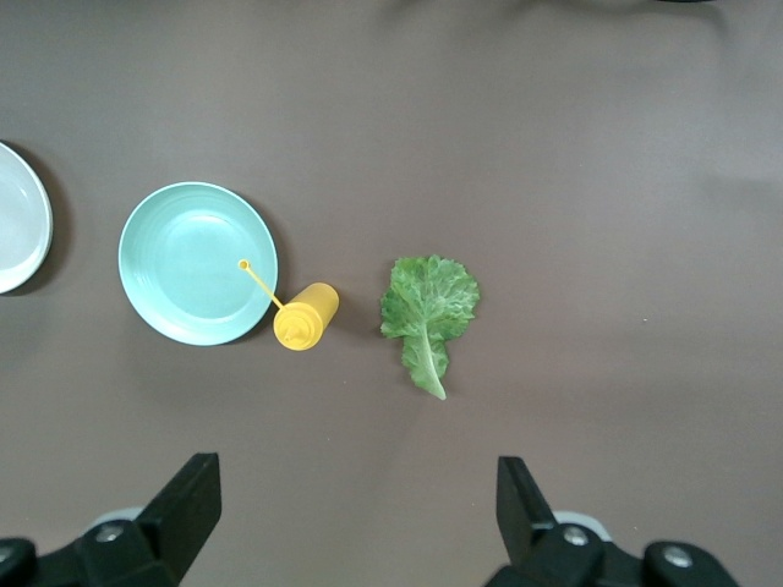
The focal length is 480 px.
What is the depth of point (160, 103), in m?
0.57
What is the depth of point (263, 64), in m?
0.55
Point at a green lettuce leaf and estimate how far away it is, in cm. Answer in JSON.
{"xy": [428, 305], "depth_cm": 56.8}
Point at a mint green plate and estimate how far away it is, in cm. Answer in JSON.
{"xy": [186, 237], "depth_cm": 58.3}
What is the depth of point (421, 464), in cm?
62.2
